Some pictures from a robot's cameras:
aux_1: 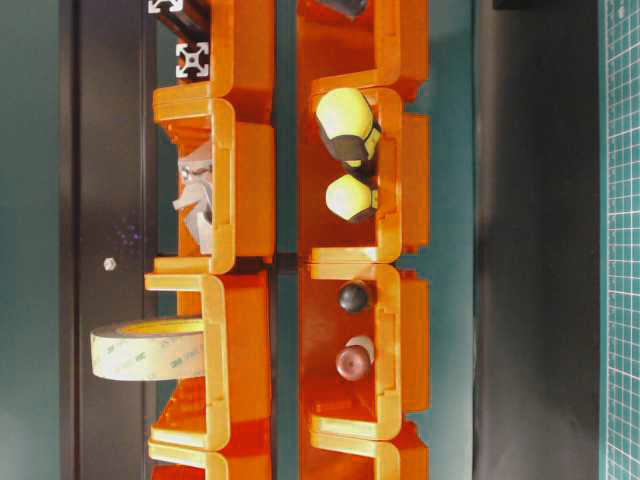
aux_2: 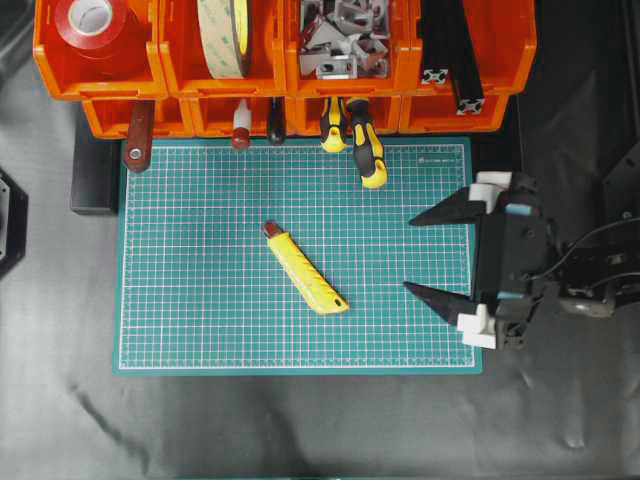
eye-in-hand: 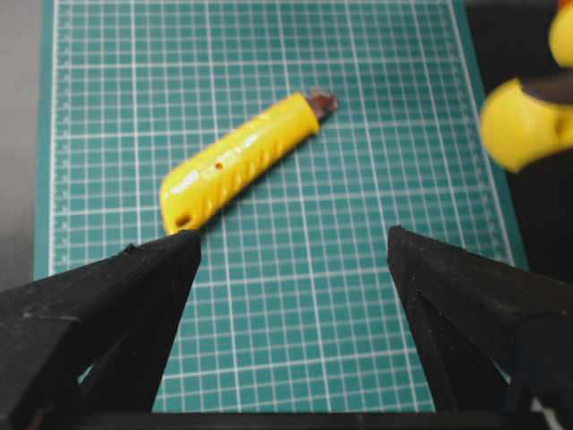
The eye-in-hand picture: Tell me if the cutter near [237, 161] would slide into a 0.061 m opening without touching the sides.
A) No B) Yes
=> B) Yes
